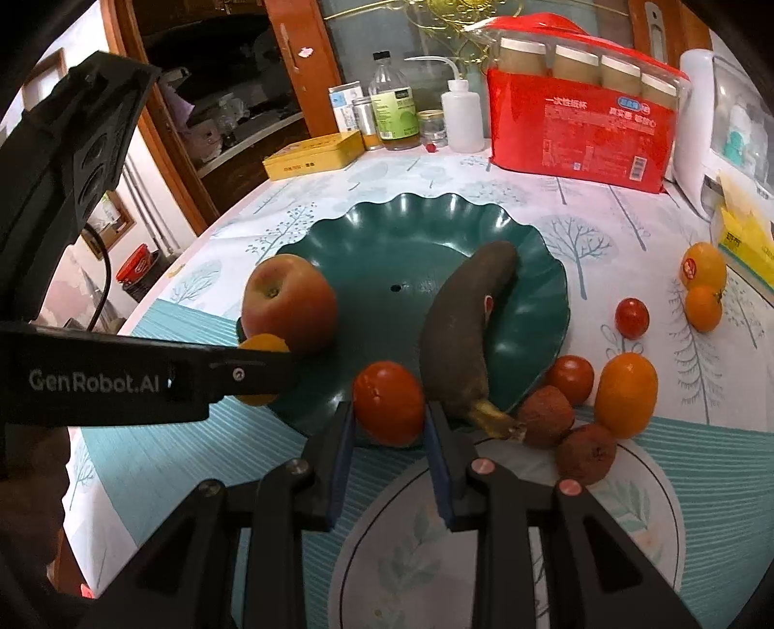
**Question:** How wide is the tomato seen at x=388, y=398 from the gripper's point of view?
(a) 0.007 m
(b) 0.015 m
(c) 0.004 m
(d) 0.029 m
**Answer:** d

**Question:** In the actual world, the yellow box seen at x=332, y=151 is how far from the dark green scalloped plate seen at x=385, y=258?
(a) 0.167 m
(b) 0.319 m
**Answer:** b

